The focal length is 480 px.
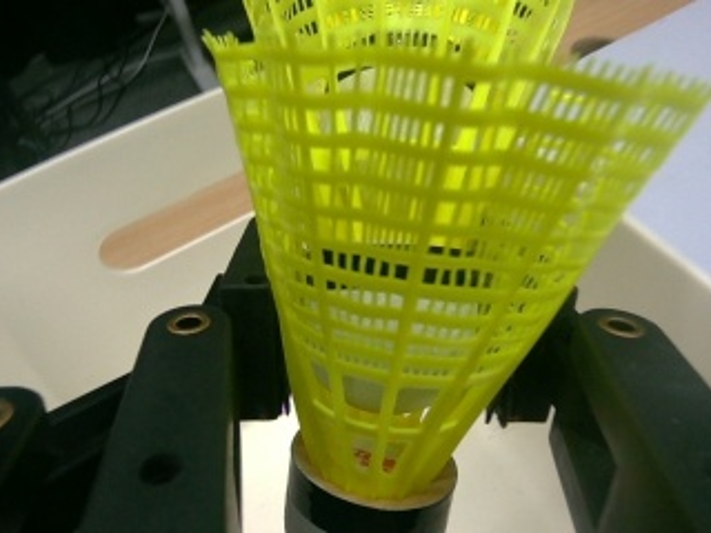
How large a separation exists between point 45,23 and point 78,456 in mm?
1573

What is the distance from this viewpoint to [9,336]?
0.561 feet

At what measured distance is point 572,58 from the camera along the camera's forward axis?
0.415 metres

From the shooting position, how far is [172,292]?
0.698 ft

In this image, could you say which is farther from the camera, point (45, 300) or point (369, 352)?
point (45, 300)

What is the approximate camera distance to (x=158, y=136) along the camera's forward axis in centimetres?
16.8

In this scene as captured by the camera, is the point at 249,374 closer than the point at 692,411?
No

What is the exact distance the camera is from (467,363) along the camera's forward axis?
0.069 metres

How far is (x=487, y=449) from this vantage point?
0.751ft

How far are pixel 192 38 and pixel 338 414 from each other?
164.3cm

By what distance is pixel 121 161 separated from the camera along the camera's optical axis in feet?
0.548

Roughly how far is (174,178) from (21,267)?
0.205 ft

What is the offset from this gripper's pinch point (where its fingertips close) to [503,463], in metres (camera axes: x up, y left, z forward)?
(-0.089, -0.062, 0.113)

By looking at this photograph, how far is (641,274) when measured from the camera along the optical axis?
0.128 meters

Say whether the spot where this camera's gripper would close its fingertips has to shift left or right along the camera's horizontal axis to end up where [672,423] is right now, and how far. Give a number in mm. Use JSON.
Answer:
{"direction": "right", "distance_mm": 32}

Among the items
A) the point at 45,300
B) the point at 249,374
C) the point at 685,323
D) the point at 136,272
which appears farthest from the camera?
the point at 136,272

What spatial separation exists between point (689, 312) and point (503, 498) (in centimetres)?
13.5

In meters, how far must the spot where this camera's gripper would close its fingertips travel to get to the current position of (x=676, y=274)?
0.071

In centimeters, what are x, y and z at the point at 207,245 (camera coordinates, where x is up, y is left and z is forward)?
(0.9, 6.6, 21.3)

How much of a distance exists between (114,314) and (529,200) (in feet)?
0.622

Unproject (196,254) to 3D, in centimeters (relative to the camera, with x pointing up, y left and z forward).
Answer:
(0.5, 7.1, 21.2)

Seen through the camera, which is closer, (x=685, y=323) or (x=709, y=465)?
(x=709, y=465)

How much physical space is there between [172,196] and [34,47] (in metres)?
1.426

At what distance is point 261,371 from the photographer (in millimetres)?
87

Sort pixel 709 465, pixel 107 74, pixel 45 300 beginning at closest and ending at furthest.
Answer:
pixel 709 465 < pixel 45 300 < pixel 107 74

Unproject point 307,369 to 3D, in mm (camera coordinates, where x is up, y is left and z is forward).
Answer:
(-16, 7, 75)

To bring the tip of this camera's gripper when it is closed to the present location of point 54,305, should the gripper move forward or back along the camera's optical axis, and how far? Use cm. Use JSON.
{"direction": "forward", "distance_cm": 7.0}
